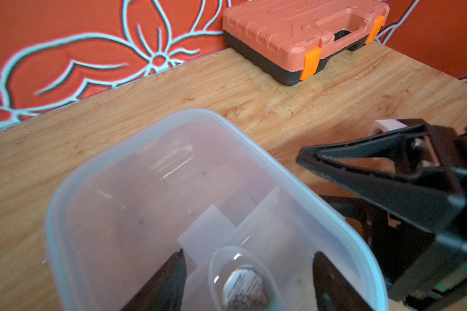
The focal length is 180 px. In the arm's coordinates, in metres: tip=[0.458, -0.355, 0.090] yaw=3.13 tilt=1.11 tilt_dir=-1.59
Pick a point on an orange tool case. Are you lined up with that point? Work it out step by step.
Orange tool case: at (288, 35)
Spot straight below the gripper: (245, 277)
Error right in the picture ≈ 0.062 m
Error up in the picture ≈ 0.282 m
Picture right, in the arm's axes = (cos(yaw), sin(yaw)) = (cos(3.13), sin(3.13)) = (-1.000, 0.012)
Picture up, in the arm's axes = (-sin(yaw), cos(yaw)) = (-0.012, -1.000)
Move = error right × picture right + error up × picture up = 0.062 × (-1.000, 0.012) + 0.282 × (-0.012, -1.000) = (-0.065, -0.281) m
New position = tip + move = (0.458, -0.355) + (-0.065, -0.281) = (0.393, -0.636) m
Length of the move = √((-0.065)² + (-0.281)²) = 0.288 m
Lined up (within 0.02 m)? 0.288 ≥ 0.02, so no
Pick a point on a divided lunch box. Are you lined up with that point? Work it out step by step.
Divided lunch box: at (186, 187)
Spot straight below the gripper: (245, 277)
Error right in the picture ≈ -0.064 m
Error up in the picture ≈ 0.078 m
Picture right, in the arm's axes = (cos(yaw), sin(yaw)) = (cos(3.13), sin(3.13)) = (-1.000, 0.012)
Picture up, in the arm's axes = (-sin(yaw), cos(yaw)) = (-0.012, -1.000)
Move = error right × picture right + error up × picture up = -0.064 × (-1.000, 0.012) + 0.078 × (-0.012, -1.000) = (0.063, -0.079) m
New position = tip + move = (0.458, -0.355) + (0.063, -0.079) = (0.521, -0.434) m
Length of the move = √(0.063² + (-0.079)²) = 0.101 m
Lined up (within 0.02 m)? 0.101 ≥ 0.02, so no
